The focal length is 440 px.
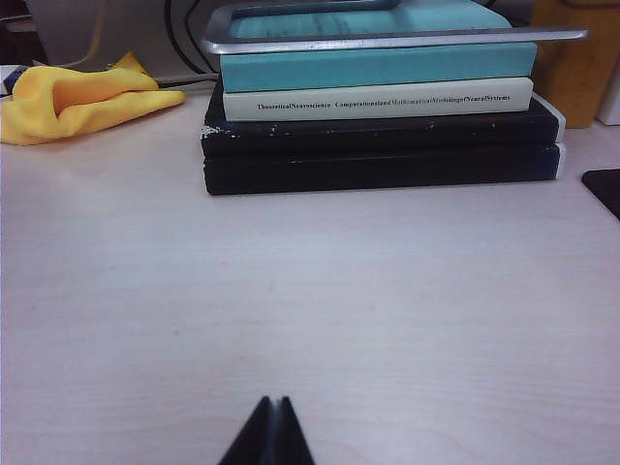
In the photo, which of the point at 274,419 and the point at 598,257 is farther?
the point at 598,257

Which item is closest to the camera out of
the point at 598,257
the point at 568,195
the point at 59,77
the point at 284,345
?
the point at 284,345

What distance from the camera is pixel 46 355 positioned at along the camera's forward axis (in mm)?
242

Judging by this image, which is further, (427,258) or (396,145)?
(396,145)

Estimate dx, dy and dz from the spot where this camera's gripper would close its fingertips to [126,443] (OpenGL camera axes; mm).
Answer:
(-78, -60, -107)

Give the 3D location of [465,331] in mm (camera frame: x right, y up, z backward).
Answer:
(85, -57, -250)

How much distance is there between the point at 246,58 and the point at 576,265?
0.279m

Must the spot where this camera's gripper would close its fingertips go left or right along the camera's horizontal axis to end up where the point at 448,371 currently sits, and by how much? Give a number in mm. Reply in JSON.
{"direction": "right", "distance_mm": 78}

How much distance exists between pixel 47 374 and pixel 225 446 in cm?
10.7

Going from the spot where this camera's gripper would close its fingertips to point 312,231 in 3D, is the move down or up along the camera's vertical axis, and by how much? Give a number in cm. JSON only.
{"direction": "up", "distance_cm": 3.7}

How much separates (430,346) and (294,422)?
3.38 inches

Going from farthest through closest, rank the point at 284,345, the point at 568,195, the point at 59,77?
1. the point at 59,77
2. the point at 568,195
3. the point at 284,345

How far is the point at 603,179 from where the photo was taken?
368mm

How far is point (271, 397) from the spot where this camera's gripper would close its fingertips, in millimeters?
133

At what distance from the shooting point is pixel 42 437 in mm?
205

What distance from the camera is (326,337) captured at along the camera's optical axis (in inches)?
9.79

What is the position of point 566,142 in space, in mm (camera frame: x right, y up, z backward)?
(242, 85, -428)

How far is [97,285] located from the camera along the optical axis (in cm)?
28.5

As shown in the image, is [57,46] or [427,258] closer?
[427,258]

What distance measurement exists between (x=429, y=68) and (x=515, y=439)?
0.900 ft

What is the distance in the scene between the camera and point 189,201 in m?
0.358

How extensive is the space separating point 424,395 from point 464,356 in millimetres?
34

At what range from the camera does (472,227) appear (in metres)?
0.326

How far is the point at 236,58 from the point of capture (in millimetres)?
342

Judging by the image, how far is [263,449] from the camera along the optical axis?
0.083m

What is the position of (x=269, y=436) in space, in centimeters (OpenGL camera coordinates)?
(-1.0, -4.3, -9.3)

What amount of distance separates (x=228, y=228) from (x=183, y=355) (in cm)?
11.4
